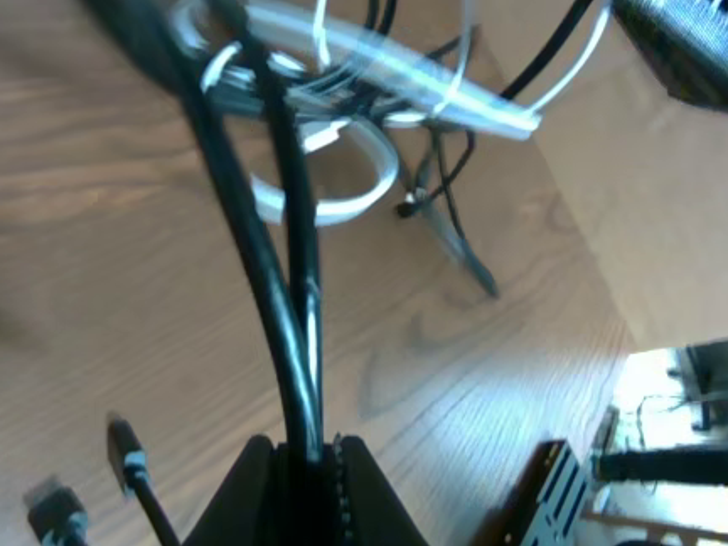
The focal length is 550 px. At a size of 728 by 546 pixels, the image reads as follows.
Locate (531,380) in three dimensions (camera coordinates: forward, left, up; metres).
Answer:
(0.640, -0.187, -0.121)

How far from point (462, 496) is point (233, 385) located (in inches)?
9.89

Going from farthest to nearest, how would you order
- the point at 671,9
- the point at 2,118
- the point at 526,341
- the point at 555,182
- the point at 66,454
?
the point at 555,182, the point at 526,341, the point at 2,118, the point at 66,454, the point at 671,9

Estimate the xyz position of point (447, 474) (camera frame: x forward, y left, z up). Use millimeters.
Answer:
(486, -71, -176)

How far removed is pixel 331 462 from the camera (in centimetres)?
8.8

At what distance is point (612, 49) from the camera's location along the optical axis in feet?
2.544

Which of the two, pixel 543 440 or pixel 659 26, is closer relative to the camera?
pixel 659 26

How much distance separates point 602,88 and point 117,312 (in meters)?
0.739

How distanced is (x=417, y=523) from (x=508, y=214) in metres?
0.423

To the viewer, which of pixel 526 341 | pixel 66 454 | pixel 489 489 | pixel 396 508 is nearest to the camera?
pixel 396 508

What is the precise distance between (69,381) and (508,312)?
491 millimetres

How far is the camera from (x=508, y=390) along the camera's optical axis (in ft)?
1.962

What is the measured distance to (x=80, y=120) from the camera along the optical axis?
33.0 cm

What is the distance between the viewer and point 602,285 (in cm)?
89.0

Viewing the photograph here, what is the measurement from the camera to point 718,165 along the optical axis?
0.770m

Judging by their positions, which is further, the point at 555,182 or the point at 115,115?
the point at 555,182

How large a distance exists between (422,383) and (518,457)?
15.7 cm

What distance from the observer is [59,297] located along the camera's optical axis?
11.39 inches

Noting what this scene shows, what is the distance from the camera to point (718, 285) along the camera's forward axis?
2.724 feet

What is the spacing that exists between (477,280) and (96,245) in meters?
0.420

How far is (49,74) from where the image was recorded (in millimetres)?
325

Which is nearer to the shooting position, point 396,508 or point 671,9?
point 396,508

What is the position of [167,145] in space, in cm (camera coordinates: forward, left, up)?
(37.4, 13.9, 9.0)
